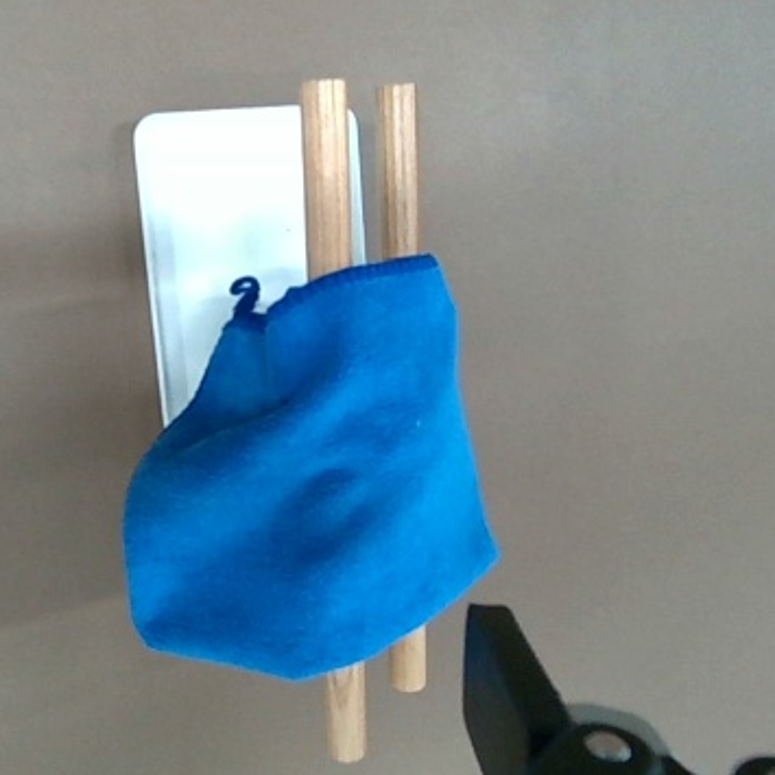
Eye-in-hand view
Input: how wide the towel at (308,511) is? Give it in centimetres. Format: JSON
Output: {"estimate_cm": 12.2}
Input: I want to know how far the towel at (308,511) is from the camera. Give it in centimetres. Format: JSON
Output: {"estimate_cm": 27.8}
